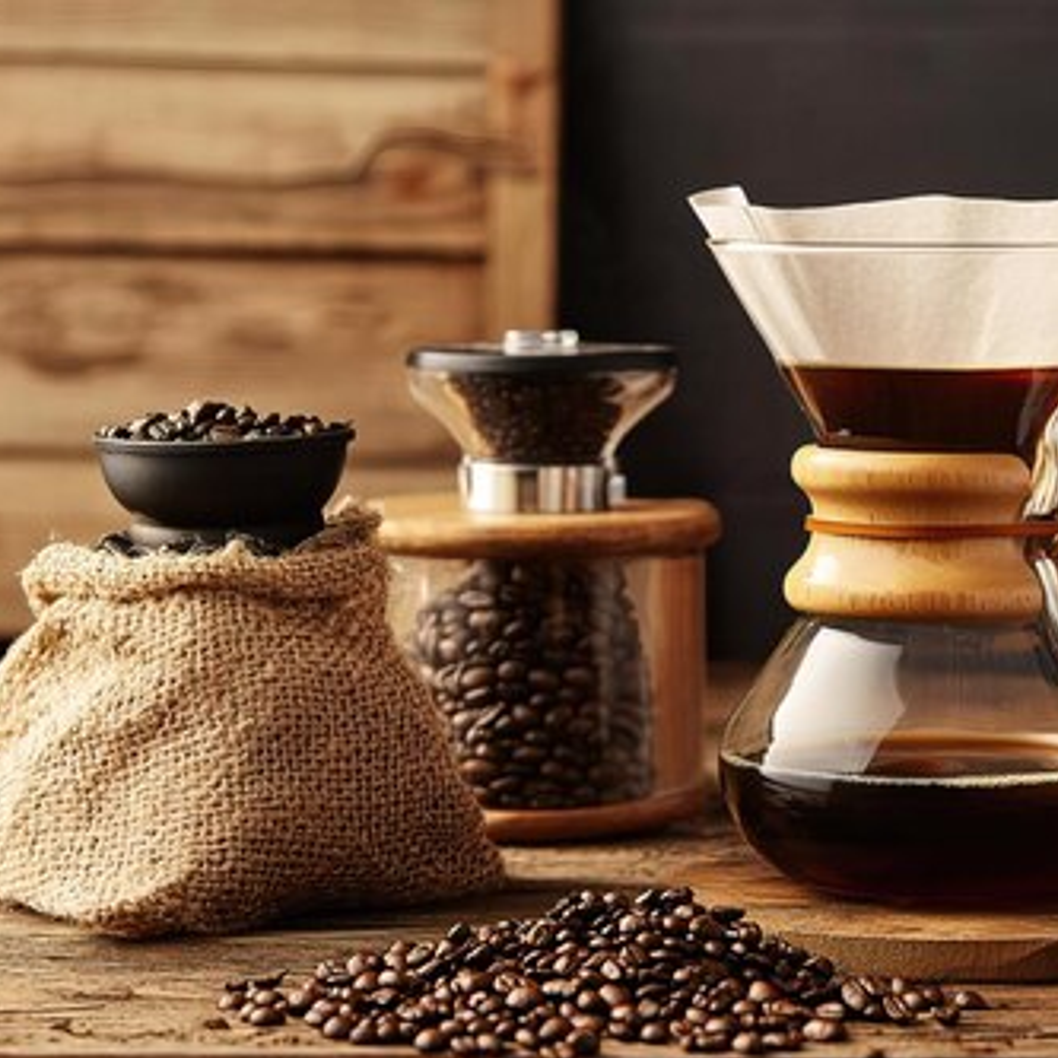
I'd like to know the width of the coffee grinder seen at (x=554, y=592). (Unit: feet) Something like 0.4 ft.
From the image, estimate how long the coffee grinder seen at (x=554, y=592) really is. (Unit: feet) Maybe 0.6 ft.
Can you tell how far the coffee grinder seen at (x=554, y=592) is from the camera (feet)? It's about 5.1 ft away.
